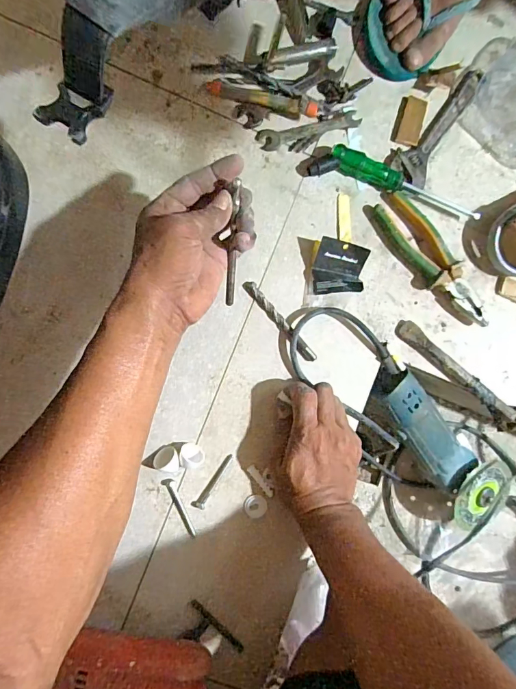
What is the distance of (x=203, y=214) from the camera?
0.35m

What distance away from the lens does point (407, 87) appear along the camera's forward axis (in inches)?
20.99

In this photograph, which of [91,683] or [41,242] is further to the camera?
[41,242]

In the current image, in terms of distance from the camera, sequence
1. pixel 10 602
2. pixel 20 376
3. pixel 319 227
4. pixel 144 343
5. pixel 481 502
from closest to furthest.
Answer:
pixel 10 602 → pixel 144 343 → pixel 20 376 → pixel 319 227 → pixel 481 502

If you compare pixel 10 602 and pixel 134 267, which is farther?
pixel 134 267

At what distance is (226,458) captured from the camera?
466mm

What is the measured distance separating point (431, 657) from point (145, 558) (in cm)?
29.6

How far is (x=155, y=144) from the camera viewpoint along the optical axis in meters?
0.49

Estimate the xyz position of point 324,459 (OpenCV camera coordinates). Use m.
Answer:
(0.069, 0.120, 0.427)

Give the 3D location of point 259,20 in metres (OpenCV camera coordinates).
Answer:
(0.001, -0.404, 0.513)

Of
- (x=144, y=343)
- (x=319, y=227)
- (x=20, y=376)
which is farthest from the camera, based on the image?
(x=319, y=227)

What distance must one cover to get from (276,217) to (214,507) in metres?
0.34

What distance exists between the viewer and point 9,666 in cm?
22.3

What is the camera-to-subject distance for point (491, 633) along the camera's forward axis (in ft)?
2.02

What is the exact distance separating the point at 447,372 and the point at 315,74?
40.1cm

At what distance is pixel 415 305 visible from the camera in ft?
1.66

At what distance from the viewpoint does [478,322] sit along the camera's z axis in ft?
1.62

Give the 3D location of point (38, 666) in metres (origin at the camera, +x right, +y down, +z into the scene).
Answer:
(-0.127, 0.186, 0.237)

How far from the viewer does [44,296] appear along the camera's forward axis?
0.45m

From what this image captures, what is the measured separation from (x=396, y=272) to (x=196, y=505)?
36.4 cm

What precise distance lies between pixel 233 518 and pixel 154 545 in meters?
0.09

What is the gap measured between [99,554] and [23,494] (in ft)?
0.22

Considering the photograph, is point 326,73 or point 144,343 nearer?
point 144,343
